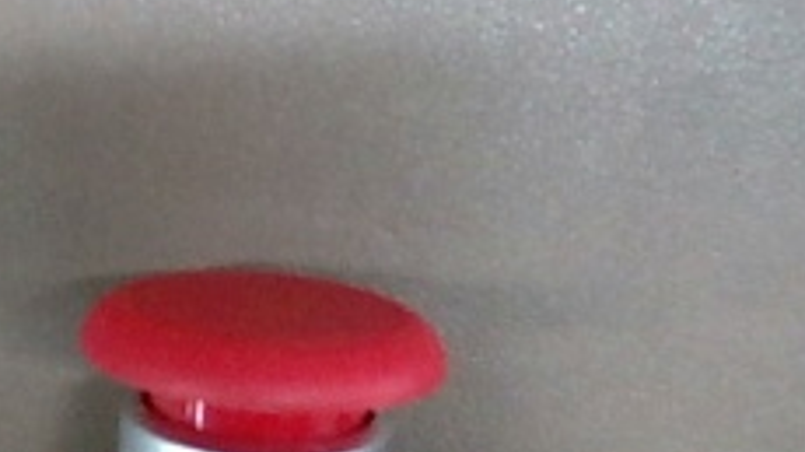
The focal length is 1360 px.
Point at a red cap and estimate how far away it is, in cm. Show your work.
Location: (253, 359)
Opposite edges: (92, 362), (442, 362)
Span in the image = 442 - 92 = 350 px
True span ≈ 3.5 cm
Depth = focal length × true span / span in the image = 1360 × 3.5 / 350 = 13.6 cm
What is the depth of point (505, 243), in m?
0.162
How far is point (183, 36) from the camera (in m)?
0.158
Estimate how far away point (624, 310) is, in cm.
16.3
